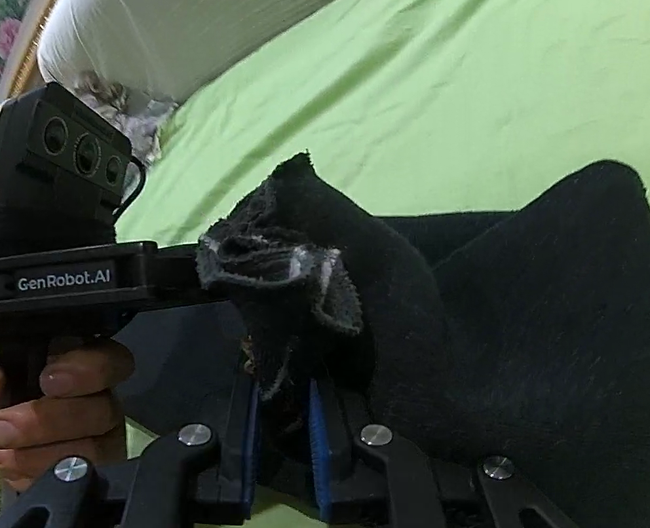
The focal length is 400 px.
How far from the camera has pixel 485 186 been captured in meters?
0.19

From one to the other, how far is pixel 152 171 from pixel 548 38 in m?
0.57

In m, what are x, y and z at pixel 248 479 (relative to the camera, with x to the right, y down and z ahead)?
(-0.014, 0.043, 0.072)

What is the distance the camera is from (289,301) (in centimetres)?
9.8

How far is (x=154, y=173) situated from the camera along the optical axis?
57.7 cm

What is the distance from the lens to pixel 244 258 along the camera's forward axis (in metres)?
0.10

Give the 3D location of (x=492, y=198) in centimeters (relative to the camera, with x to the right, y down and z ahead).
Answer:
(8.2, -3.1, 18.2)

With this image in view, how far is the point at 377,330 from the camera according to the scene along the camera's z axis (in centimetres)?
11.5

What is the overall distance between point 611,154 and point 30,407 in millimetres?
273

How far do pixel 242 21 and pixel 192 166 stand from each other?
0.24 m

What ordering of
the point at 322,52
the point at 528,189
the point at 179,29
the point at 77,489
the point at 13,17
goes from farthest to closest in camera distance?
the point at 13,17 → the point at 179,29 → the point at 322,52 → the point at 528,189 → the point at 77,489

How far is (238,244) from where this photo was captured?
0.10 meters

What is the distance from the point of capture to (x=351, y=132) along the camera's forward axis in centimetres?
30.6

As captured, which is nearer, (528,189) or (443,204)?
(528,189)

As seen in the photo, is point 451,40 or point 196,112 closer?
point 451,40

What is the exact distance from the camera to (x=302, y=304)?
9.9cm

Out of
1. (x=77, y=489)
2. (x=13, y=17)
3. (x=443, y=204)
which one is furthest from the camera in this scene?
(x=13, y=17)

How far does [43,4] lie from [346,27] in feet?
3.03

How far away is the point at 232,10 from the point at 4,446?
23.05 inches

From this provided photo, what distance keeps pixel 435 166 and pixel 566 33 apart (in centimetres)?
13.7

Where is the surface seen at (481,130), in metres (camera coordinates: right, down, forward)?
(0.092, -0.076, 0.212)

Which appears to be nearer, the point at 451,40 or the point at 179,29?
the point at 451,40

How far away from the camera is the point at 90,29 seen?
54.7 cm
